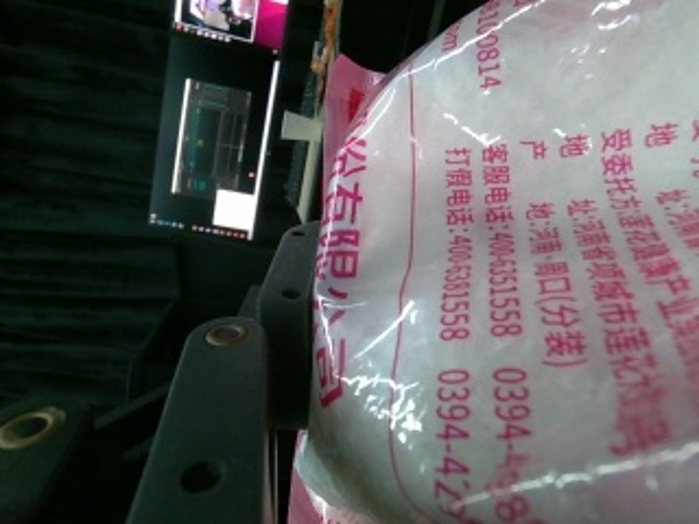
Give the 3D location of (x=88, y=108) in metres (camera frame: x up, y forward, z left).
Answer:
(0.625, 1.956, 1.056)

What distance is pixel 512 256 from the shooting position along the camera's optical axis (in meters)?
0.087

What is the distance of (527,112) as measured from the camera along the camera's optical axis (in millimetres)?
105

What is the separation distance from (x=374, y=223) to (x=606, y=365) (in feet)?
0.165

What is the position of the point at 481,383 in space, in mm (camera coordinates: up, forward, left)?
(-18, 72, -20)

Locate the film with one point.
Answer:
(586, 271)

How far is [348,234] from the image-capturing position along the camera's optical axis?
0.097 meters

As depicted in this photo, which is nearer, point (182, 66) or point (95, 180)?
point (182, 66)

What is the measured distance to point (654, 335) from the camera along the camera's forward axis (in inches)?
2.77

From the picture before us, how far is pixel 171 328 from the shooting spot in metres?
1.876

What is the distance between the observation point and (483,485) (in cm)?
6.5

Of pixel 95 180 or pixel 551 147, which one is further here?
pixel 95 180

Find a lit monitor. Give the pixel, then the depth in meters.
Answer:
(217, 153), 1.746 meters

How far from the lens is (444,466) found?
6.8 cm

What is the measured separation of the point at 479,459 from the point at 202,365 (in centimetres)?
4.3

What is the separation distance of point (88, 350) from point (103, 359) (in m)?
0.076

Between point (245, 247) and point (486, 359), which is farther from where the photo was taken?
point (245, 247)

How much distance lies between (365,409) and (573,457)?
0.101 feet

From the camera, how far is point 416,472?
69 millimetres
